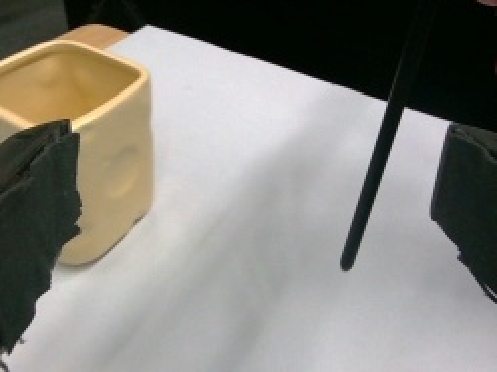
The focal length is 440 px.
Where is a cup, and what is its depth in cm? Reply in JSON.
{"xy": [63, 81], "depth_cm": 29.2}
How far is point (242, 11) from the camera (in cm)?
101.0
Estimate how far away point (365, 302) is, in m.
0.269
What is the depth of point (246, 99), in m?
0.443
